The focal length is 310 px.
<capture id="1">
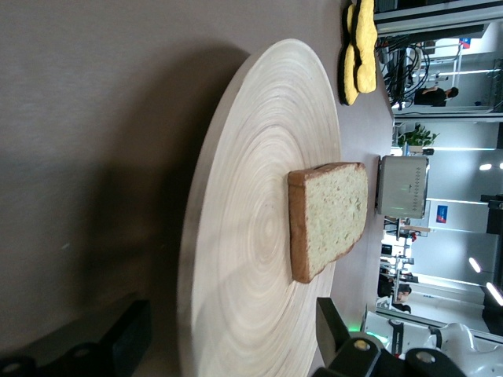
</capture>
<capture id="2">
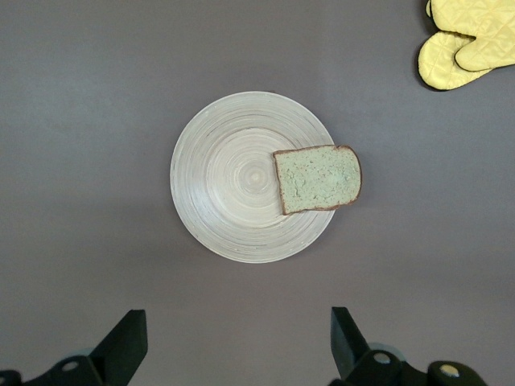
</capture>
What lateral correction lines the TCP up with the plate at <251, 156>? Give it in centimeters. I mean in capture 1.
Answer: 0.9 to the right
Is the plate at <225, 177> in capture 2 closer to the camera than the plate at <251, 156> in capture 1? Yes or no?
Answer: No.
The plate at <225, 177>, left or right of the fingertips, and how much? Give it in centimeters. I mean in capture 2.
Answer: 5.5 to the left
